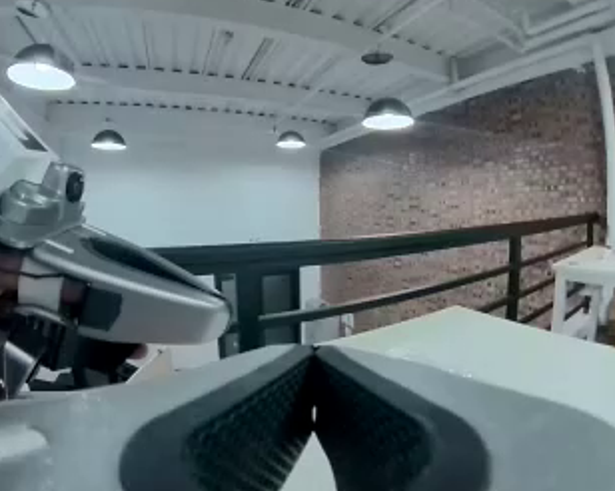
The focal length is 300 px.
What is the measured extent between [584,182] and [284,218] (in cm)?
489.4

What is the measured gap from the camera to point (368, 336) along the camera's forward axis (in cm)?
71.5

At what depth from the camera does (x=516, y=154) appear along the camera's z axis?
2.703 m

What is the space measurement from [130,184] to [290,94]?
10.362 ft

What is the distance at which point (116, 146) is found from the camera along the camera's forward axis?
3.507 metres

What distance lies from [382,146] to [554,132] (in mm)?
2685

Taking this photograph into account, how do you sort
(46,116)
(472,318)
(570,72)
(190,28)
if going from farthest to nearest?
(46,116), (190,28), (570,72), (472,318)

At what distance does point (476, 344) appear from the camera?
2.030ft

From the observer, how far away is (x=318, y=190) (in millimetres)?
6261

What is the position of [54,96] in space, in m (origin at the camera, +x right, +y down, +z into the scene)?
(-4.179, -2.264, 3.682)

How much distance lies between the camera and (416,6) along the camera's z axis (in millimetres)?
2125

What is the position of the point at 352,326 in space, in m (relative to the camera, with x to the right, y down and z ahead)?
(0.840, 1.542, 5.661)

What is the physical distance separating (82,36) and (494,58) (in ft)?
15.871

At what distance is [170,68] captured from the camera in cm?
340.0

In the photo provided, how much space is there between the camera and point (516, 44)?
83.40 inches

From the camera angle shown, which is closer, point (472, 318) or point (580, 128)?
point (472, 318)

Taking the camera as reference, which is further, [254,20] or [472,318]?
[254,20]

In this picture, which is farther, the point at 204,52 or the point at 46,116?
the point at 46,116

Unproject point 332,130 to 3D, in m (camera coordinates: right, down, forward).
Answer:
(0.510, -2.338, 5.812)

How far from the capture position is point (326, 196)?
20.360ft

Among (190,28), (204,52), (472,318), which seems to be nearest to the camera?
(472,318)

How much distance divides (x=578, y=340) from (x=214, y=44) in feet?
12.563

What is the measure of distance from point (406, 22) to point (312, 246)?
2179 mm
